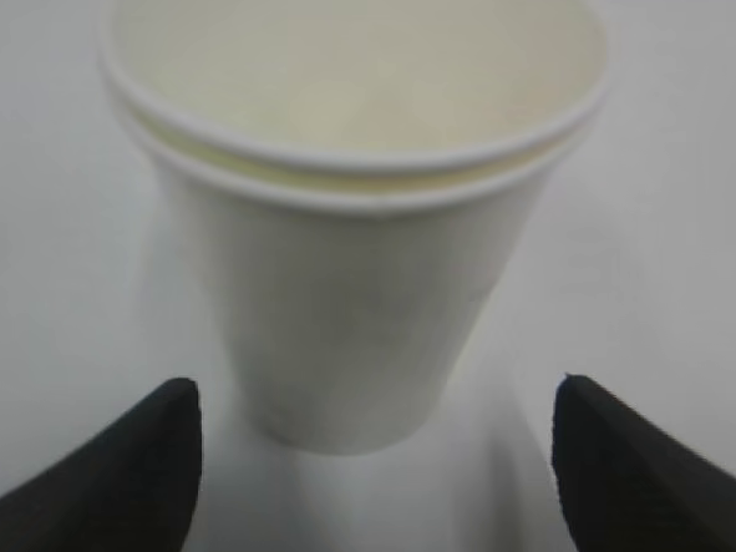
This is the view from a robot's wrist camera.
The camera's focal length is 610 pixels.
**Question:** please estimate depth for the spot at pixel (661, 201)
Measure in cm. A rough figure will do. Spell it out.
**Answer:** twenty centimetres

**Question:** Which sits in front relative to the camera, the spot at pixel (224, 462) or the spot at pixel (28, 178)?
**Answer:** the spot at pixel (224, 462)

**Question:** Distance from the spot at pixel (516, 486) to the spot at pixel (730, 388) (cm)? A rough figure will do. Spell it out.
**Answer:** six centimetres

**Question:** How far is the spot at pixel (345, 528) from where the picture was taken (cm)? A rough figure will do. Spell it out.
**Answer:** twelve centimetres

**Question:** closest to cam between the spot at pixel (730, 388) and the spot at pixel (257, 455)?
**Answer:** the spot at pixel (257, 455)

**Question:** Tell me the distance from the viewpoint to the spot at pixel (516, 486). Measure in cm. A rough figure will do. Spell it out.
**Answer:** thirteen centimetres

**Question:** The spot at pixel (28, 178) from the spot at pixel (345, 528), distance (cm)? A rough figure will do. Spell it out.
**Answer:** fourteen centimetres

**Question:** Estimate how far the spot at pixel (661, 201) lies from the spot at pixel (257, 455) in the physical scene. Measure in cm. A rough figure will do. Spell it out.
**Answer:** fifteen centimetres

